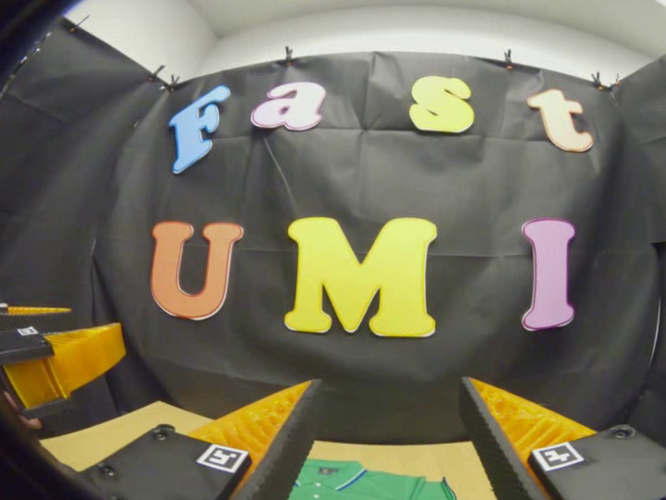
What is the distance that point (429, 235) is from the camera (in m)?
0.66

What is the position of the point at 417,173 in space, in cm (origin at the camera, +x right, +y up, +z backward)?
(20.9, 22.5, -70.7)

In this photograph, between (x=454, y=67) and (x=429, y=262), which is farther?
(x=454, y=67)

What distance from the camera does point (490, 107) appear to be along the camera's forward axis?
2.316 ft

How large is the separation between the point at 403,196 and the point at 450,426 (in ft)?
2.20

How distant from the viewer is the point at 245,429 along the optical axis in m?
0.09

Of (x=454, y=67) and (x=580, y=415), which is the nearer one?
(x=580, y=415)

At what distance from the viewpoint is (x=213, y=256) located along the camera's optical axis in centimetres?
74.2

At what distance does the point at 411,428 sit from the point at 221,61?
67.22 inches

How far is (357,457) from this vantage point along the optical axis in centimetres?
53.9

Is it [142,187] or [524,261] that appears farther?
[142,187]

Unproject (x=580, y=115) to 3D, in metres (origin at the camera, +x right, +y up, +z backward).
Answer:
(0.787, 0.534, -0.616)

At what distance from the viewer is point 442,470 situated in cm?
44.0

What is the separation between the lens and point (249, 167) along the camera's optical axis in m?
0.79

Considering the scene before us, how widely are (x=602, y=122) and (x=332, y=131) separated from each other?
3.020ft

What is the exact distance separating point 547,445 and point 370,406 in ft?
2.13

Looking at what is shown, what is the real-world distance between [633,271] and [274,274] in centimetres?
98.3

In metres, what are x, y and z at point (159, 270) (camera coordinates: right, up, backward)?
(-0.522, -0.063, -0.763)

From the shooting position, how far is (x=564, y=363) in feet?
1.68

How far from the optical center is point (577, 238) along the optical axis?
0.56 m

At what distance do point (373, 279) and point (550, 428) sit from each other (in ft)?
1.97
